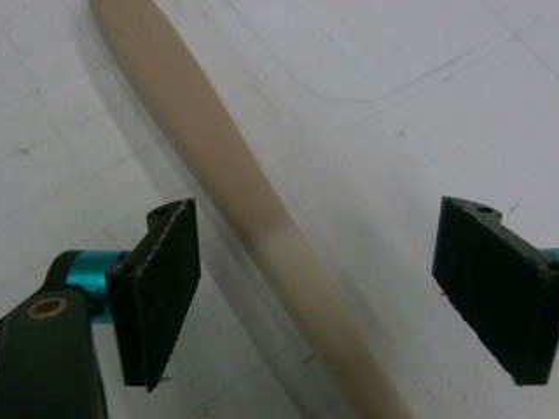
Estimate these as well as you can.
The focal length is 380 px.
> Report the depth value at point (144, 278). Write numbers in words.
Seven centimetres
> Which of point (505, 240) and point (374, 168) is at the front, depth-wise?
Point (505, 240)
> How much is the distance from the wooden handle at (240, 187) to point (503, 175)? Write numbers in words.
Ten centimetres
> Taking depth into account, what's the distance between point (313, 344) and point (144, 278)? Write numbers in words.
Six centimetres
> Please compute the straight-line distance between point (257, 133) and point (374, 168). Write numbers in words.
Four centimetres
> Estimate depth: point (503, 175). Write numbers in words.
Fourteen centimetres
